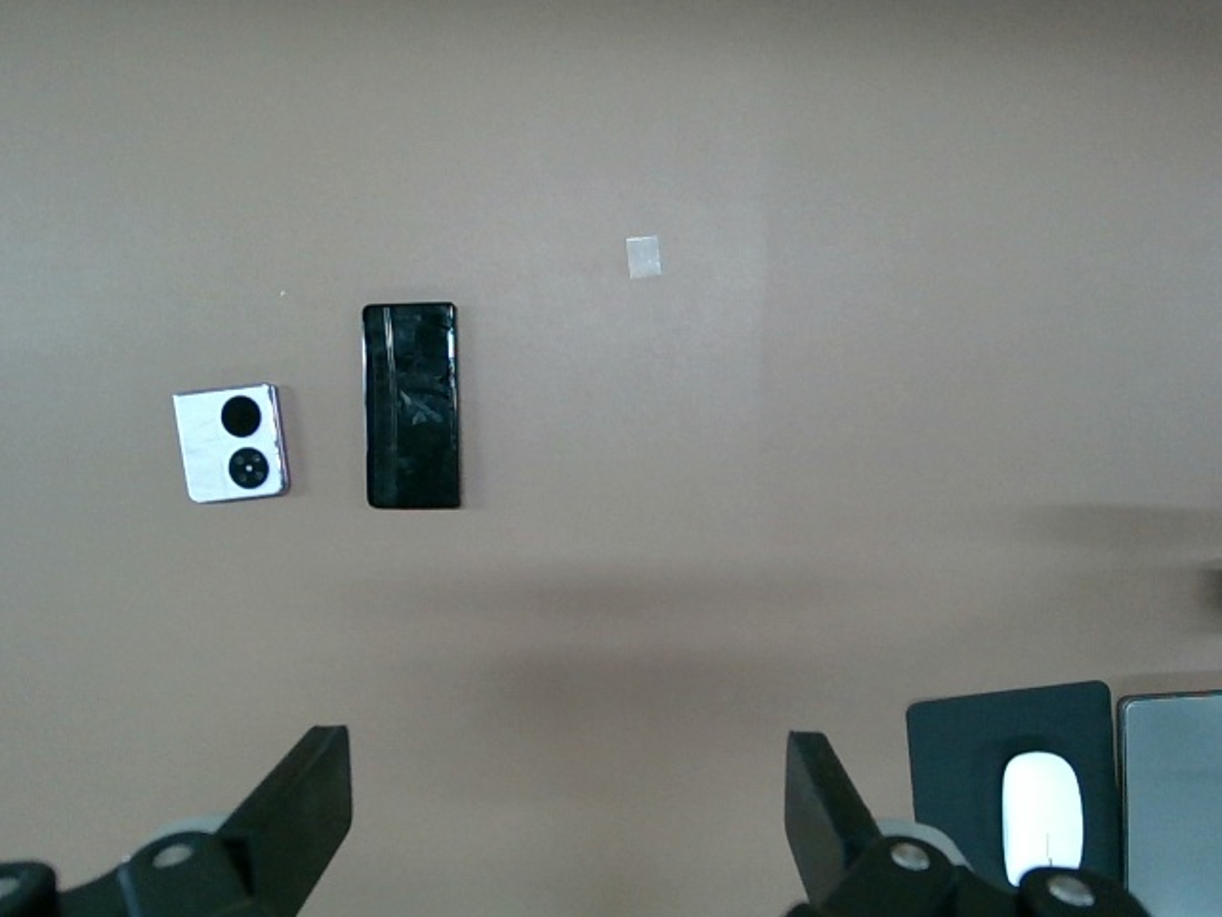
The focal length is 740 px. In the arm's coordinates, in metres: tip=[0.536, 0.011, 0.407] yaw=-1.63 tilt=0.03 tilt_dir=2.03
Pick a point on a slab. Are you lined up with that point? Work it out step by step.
Slab: pixel (415, 404)
Going straight down, the gripper lands at: (619, 491)
Offset right in the picture ~ -0.155 m
Offset up in the picture ~ 0.071 m
Picture right, in the arm's axes = (cos(yaw), sin(yaw)) = (cos(-1.63), sin(-1.63)) = (-0.059, -0.998)
Picture up, in the arm's axes = (-sin(yaw), cos(yaw)) = (0.998, -0.059)
Move = offset right * picture right + offset up * picture up = -0.155 * (-0.059, -0.998) + 0.071 * (0.998, -0.059) = (0.080, 0.151) m
New position = tip + move = (0.536, 0.011) + (0.080, 0.151) = (0.616, 0.162) m
Length of the move = sqrt(0.080**2 + 0.151**2) = 0.171 m
Lined up (within 0.02 m)? 0.171 >= 0.02, so no
